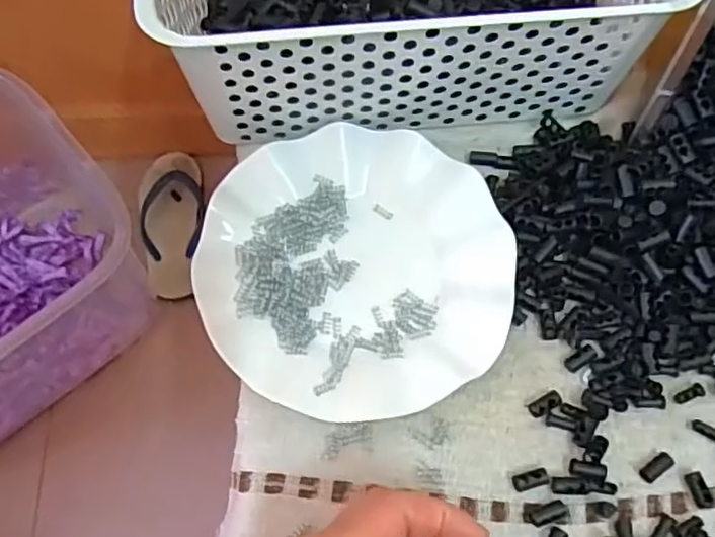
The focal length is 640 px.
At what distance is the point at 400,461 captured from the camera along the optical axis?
1.147 ft

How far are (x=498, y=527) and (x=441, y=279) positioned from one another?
0.465 ft

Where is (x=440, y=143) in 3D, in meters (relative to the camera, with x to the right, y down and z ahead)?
(0.056, -0.084, 0.428)

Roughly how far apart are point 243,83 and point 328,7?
0.069 metres

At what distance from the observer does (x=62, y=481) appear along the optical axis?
810 mm

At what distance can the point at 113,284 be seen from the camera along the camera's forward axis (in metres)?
0.883

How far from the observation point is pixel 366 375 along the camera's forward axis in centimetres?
35.8

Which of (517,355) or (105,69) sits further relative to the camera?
(105,69)

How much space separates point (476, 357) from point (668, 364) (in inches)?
4.44

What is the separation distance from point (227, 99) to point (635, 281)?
0.866 ft

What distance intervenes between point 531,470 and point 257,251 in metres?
0.200

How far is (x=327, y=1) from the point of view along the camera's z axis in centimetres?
37.6

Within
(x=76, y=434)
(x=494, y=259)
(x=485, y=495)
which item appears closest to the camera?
(x=485, y=495)

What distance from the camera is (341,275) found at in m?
0.388

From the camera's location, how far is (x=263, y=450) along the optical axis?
1.151ft

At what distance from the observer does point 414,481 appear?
34.6cm

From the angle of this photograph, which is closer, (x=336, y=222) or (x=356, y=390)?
(x=356, y=390)

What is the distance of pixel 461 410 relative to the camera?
1.188 ft

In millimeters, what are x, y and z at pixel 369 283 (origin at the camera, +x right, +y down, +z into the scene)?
(7, 9, 388)

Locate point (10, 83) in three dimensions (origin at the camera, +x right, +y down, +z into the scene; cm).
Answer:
(-40.7, -21.7, 74.6)

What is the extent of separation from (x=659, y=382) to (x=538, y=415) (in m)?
0.073

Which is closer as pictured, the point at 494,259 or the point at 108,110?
the point at 494,259

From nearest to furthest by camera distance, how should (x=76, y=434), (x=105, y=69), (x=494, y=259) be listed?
(x=494, y=259)
(x=76, y=434)
(x=105, y=69)
